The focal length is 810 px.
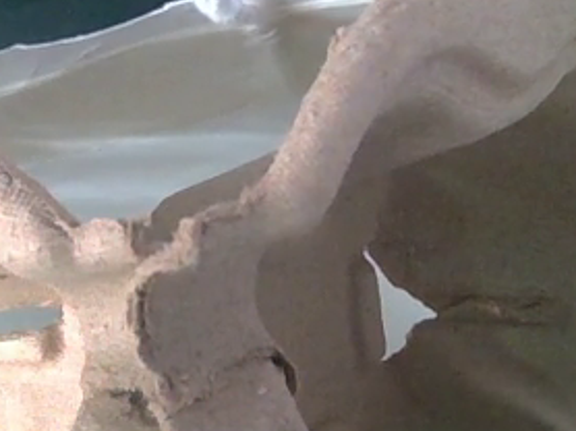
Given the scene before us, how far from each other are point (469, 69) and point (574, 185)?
0.045 metres

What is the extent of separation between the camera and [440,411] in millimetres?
139

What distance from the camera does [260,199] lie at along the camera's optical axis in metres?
0.078

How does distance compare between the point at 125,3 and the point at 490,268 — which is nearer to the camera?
the point at 490,268

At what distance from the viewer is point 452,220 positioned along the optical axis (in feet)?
0.441

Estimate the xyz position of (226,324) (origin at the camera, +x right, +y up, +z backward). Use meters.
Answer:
(-0.006, -0.011, -0.082)

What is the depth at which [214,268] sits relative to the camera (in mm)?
78

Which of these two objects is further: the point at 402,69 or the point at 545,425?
the point at 545,425

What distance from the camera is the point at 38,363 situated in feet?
0.403

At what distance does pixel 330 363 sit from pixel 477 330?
0.026 m

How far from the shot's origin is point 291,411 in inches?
3.43

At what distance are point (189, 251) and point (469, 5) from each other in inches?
1.56

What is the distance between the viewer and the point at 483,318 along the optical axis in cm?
13.9

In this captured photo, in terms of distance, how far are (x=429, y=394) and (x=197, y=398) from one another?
6.9 centimetres

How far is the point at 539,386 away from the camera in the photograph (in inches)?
5.43

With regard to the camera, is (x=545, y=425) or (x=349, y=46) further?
(x=545, y=425)

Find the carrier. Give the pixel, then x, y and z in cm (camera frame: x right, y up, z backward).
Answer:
(508, 349), at (3.5, -2.2, -13.8)

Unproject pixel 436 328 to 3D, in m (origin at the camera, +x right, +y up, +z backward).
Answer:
(0.024, -0.019, -0.141)
